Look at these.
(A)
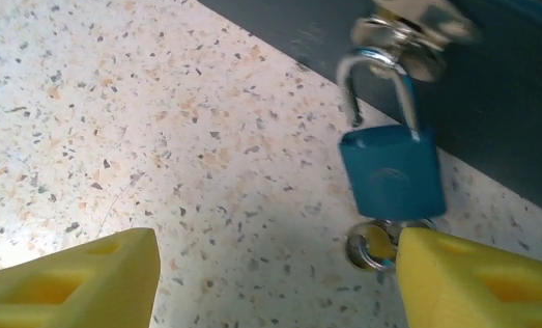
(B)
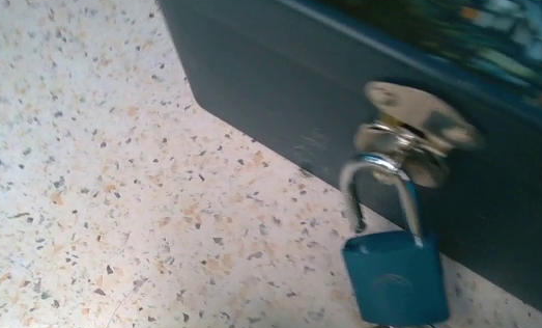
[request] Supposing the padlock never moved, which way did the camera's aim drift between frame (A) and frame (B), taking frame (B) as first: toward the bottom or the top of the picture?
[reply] the bottom
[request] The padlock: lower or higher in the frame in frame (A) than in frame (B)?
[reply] higher
